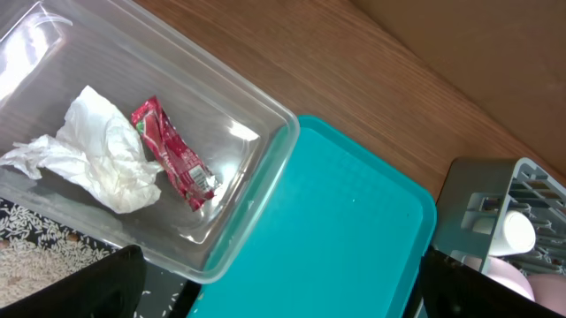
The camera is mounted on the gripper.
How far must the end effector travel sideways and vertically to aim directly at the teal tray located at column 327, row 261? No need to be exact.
Approximately 6 centimeters right and 24 centimeters down.
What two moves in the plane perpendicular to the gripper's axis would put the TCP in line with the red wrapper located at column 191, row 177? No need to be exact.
The gripper should go 10 centimeters left and 9 centimeters down.
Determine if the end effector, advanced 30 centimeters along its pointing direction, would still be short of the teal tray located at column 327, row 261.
no
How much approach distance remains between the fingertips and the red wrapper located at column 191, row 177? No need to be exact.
Looks like 21 centimeters.
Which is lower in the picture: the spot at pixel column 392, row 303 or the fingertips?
In the picture, the spot at pixel column 392, row 303 appears lower than the fingertips.
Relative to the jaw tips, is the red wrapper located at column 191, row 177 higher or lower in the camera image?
The red wrapper located at column 191, row 177 is higher in the camera image.
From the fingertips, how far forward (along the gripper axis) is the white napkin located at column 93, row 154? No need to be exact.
19 centimeters forward.
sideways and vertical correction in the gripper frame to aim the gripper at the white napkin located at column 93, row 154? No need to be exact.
Shift 19 centimeters left and 5 centimeters down.
